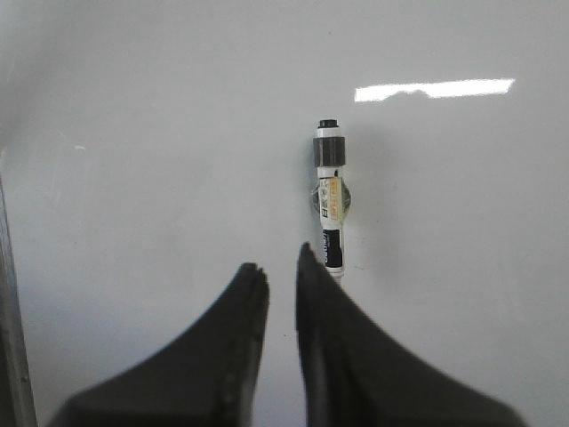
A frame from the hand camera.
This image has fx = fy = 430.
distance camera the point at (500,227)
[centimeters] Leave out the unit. 33.8
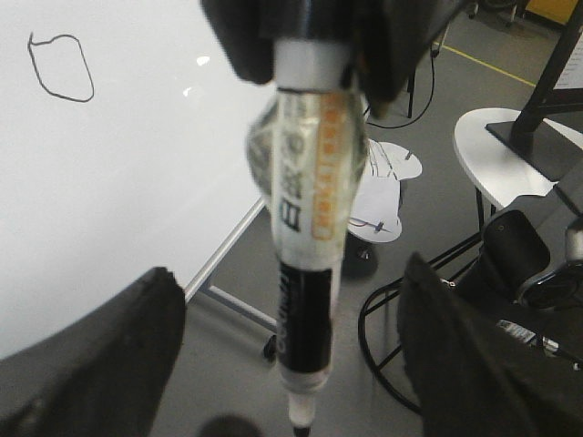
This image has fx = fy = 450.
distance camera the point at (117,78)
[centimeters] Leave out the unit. 46.2
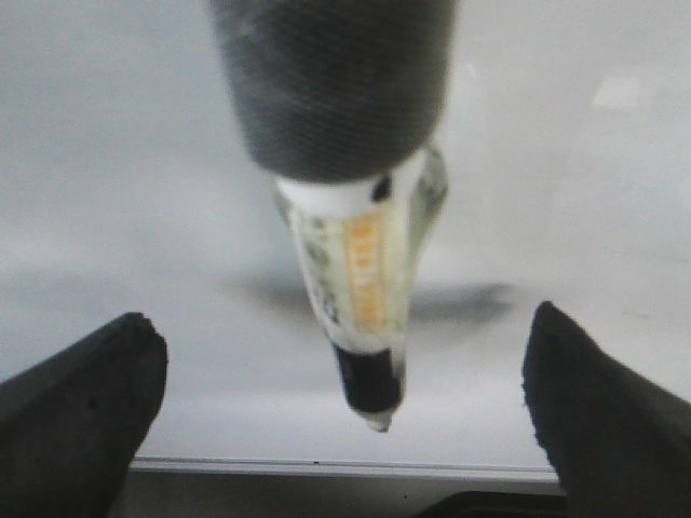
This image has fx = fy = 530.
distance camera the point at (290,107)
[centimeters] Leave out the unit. 6.9
